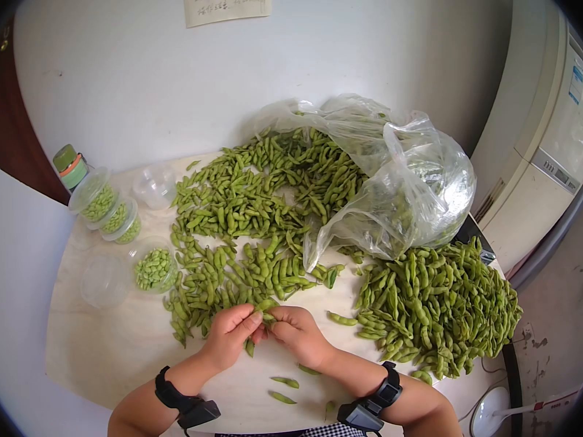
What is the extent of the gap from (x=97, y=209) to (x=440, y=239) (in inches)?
25.66

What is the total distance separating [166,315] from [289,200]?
35.2cm

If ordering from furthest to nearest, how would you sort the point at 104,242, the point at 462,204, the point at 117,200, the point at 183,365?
the point at 104,242 → the point at 117,200 → the point at 462,204 → the point at 183,365

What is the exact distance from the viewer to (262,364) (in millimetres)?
293

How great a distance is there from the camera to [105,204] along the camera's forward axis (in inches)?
12.21

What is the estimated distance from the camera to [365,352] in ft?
0.996

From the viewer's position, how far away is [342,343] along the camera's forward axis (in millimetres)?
317

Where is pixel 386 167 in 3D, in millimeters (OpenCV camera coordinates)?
(147, -79, 319)

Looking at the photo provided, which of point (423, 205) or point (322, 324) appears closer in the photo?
point (423, 205)

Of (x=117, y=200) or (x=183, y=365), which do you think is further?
(x=117, y=200)

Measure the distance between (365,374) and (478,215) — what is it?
70.5cm

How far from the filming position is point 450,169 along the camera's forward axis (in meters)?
0.316

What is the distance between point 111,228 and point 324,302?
0.445m

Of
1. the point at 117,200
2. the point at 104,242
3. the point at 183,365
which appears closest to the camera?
the point at 183,365

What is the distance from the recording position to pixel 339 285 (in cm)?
38.2

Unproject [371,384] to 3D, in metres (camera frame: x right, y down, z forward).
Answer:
(0.105, 0.219, 0.220)

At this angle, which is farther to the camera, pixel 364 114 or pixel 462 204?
pixel 364 114

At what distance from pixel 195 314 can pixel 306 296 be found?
7.75 inches

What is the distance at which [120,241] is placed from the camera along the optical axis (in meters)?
0.396

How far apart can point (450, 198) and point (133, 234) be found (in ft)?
2.099

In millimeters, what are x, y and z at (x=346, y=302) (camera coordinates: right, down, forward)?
(95, 145, 360)

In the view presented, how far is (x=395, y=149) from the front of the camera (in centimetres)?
31.2

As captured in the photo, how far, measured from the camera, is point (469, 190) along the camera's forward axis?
0.317 meters
